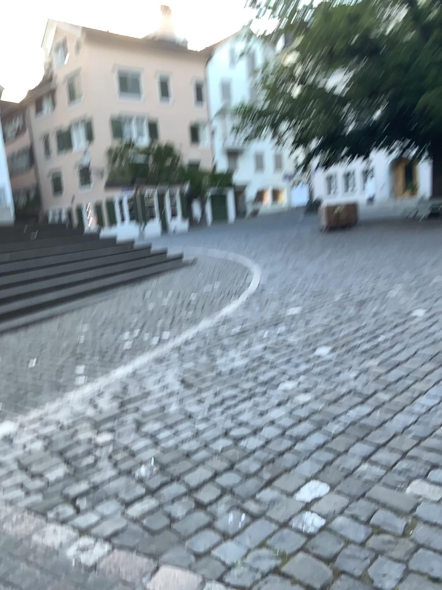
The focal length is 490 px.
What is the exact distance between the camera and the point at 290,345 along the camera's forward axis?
4.37 m

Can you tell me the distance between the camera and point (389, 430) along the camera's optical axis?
2732mm

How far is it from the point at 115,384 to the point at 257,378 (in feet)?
3.67

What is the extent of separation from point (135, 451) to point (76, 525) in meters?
0.69

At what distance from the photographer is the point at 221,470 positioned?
253 centimetres

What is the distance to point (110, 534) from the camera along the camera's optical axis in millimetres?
2066

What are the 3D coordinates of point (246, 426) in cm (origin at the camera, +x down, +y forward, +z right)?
(84, 298, 16)

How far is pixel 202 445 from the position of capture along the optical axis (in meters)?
2.81

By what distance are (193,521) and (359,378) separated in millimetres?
1816

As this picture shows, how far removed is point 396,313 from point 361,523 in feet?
10.3

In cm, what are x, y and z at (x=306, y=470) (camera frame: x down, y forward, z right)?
(91, 245, 43)

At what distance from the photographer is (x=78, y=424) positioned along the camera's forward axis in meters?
3.26

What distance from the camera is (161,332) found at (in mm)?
4887

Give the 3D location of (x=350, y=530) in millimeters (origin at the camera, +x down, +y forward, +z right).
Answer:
(975, 1974, 525)

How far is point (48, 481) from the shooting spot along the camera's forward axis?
8.42 feet

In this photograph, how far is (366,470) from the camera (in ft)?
7.86

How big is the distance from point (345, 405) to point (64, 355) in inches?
105

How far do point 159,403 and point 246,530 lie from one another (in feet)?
5.00
